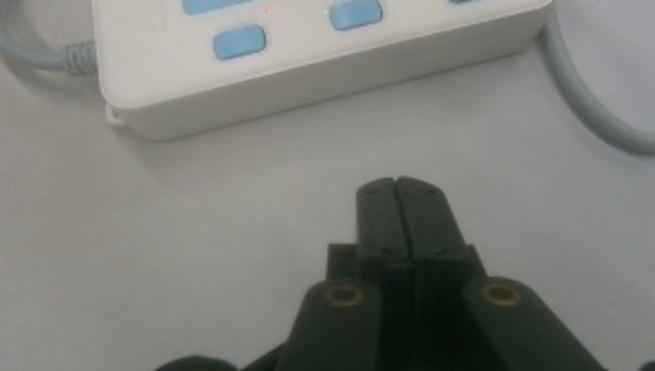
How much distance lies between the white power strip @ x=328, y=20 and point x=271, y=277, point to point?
93 mm
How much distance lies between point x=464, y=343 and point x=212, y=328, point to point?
117 mm
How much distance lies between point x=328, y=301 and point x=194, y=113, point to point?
123 mm
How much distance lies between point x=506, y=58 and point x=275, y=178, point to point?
105 mm
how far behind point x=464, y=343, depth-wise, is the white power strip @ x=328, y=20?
98 mm
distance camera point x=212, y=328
167 mm
